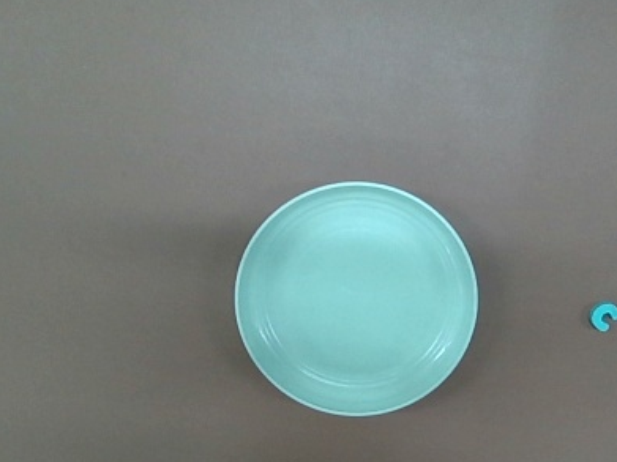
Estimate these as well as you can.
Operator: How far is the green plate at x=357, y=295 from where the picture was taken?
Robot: 517 mm
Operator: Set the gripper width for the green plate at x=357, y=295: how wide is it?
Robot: 195 mm
